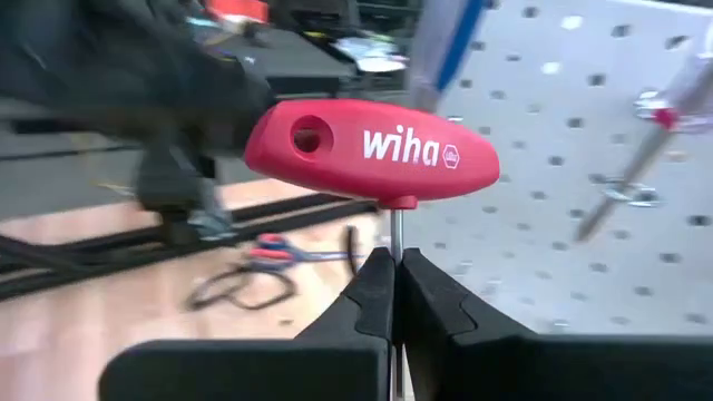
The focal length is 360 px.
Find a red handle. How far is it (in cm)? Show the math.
Position in the image: (382, 152)
Opposite edges: (363, 198), (387, 103)
Span in pixels = √((387 - 363)² + (198 - 103)²) = 98 px
Actual span ≈ 2.4 cm
Distance = focal length × actual span / span in pixels = 360 × 2.4 / 98 = 8.8 cm
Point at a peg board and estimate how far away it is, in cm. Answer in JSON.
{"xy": [568, 57], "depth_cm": 20.9}
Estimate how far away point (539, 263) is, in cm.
25.2
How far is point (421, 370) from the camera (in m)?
0.08
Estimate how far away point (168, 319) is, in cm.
49.2
